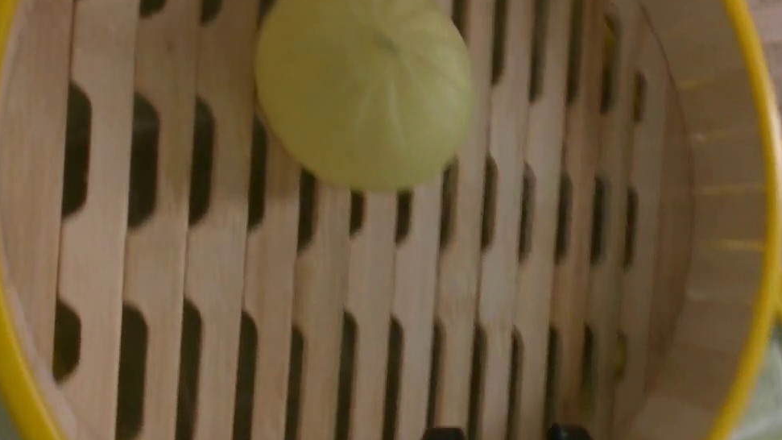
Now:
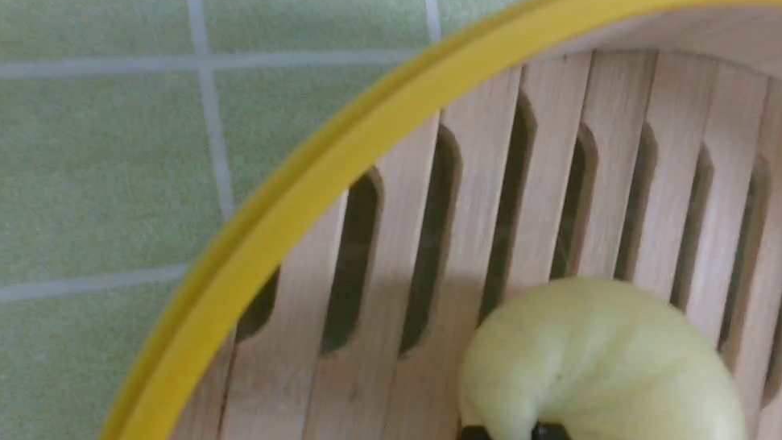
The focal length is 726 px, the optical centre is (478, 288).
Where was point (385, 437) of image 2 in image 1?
[198, 82]
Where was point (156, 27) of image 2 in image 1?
out of view
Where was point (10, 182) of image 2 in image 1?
out of view
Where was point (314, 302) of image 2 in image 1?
out of view
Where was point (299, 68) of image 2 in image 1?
out of view
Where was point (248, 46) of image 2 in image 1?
out of view
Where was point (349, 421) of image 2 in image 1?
[169, 68]
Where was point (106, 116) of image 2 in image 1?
out of view
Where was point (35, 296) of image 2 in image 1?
out of view
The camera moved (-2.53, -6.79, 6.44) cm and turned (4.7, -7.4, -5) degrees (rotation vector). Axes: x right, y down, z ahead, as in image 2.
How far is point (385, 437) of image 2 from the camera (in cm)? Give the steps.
In image 1: (198, 82)
Lens distortion: small
Without the rotation = (198, 82) rotated by (-4.7, 7.4, 5) degrees = (321, 133)
Disparity in y = 133 - 437 = -304 px
Pixels from centre = 133 - 288 = -155 px
Depth = (focal length * move down - pixels from centre * move ahead) / disparity = (726 * (-6.79) - (-155) * 6.44) / (-304) = (-4929.54 - (-998.2)) / (-304) = -3931.34 / (-304) = 12.9 cm
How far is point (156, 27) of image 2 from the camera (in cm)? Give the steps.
In image 1: out of view, so can't triangulate
Estimated depth ≈ 13.5 cm
